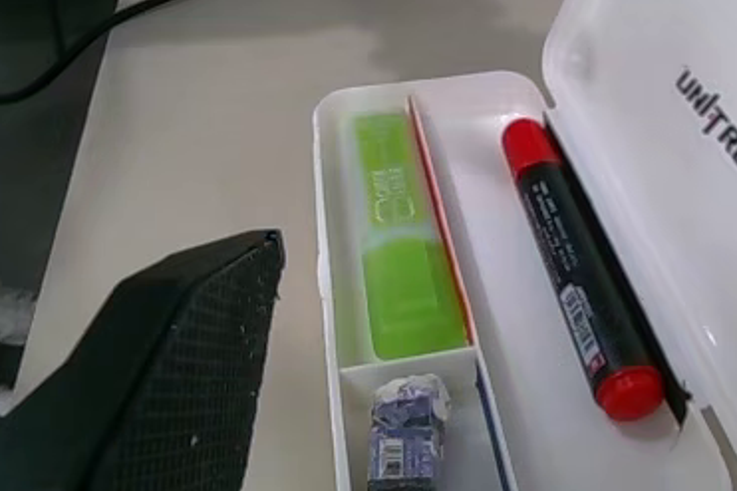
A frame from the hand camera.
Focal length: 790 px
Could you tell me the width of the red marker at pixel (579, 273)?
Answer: Roughly 0.016 metres
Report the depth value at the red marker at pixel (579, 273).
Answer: Roughly 0.223 metres
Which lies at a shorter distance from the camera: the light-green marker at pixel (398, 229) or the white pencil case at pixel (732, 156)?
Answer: The white pencil case
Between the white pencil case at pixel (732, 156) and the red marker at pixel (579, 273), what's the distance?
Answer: Roughly 0.053 metres
